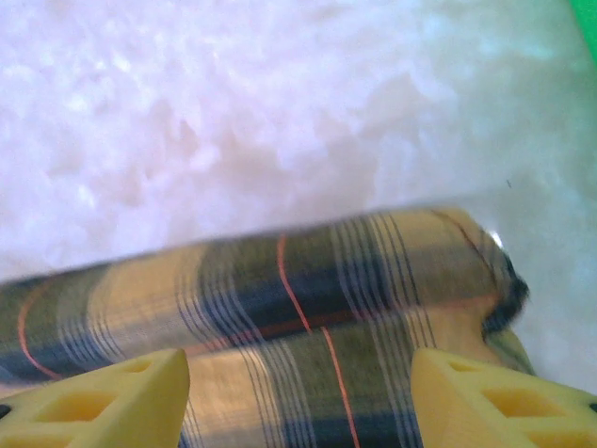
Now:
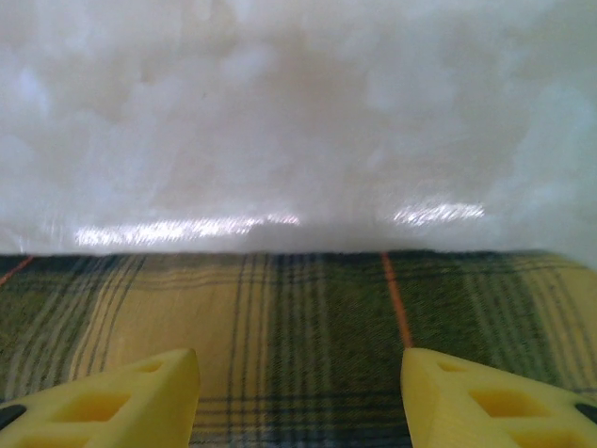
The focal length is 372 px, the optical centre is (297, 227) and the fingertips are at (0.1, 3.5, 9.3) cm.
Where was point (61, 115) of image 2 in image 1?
[102, 207]
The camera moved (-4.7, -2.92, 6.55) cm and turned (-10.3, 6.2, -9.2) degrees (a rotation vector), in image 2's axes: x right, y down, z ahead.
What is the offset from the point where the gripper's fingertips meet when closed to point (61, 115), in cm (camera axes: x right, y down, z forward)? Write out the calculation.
Match in image 1: (102, 207)
Lens distortion: small
Without the rotation = (102, 207) rotated by (10.3, -6.2, 9.2) degrees = (51, 97)
Shift in y = 97 - 115 = -18 px
Pixels from centre = 97 - 227 = -130 px
Depth = (focal length * move down - pixels from centre * move ahead) / shift = (372 * (-2.92) - (-130) * 6.55) / (-18) = (-1086.24 - (-851.5)) / (-18) = -234.74 / (-18) = 13.0 cm
Right of the camera = (x - centre x) * depth / focal length = (61 - 297) * 13.0 / 372 = -8.2 cm
Down from the camera = (y - centre y) * depth / focal length = (115 - 227) * 13.0 / 372 = -3.9 cm
From the fingertips = (right, down, depth) - fingertips = (-8.2, -3.9, 13.0) - (0.1, 3.5, 9.3) = (-8.3, -7.4, 3.7) cm
Would closing now pinch that exact spot? no
